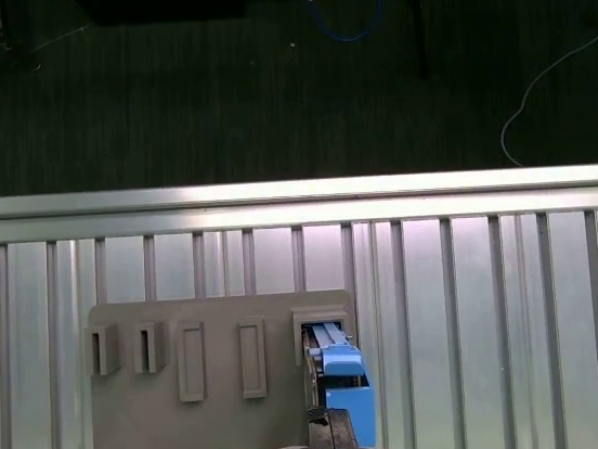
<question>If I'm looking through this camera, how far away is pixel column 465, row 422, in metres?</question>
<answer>0.329 metres</answer>
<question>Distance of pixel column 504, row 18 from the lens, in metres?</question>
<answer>1.223 metres</answer>
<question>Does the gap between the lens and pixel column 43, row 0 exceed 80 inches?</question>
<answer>no</answer>
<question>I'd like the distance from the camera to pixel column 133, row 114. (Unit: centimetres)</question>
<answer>117.1 centimetres</answer>
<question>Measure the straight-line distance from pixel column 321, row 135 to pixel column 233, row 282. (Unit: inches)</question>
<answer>34.9 inches</answer>
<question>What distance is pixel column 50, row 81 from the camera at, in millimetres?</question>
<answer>1178 millimetres</answer>
